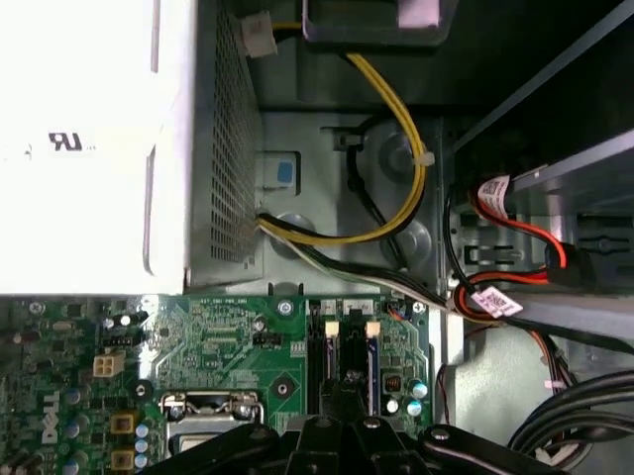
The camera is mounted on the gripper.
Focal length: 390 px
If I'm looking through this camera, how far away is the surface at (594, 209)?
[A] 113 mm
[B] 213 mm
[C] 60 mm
[B]
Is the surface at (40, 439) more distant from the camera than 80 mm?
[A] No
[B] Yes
[B]
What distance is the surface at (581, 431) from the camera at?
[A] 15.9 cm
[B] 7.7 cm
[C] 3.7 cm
[A]
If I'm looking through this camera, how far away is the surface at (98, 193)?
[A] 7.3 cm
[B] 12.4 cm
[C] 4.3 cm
[A]
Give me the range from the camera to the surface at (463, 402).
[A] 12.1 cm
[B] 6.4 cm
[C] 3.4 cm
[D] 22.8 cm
[D]
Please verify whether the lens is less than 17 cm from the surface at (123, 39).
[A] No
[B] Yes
[B]
